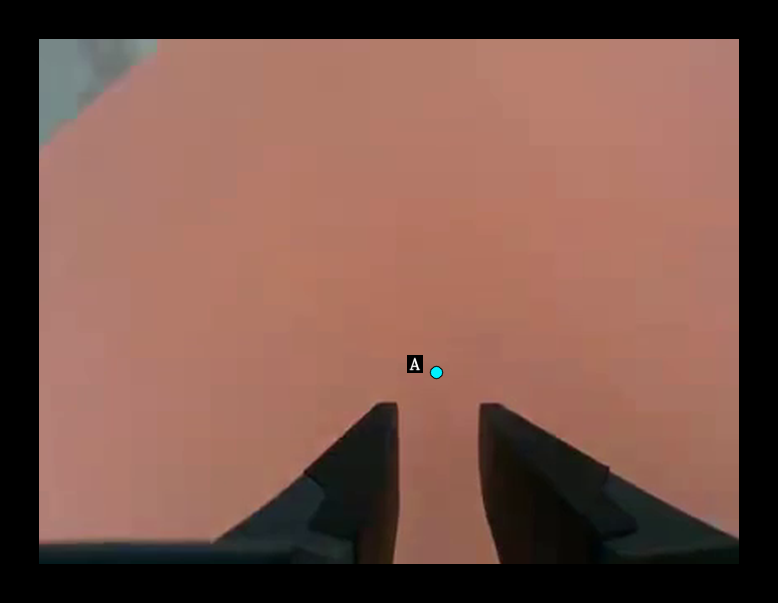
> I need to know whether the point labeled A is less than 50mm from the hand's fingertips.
Yes
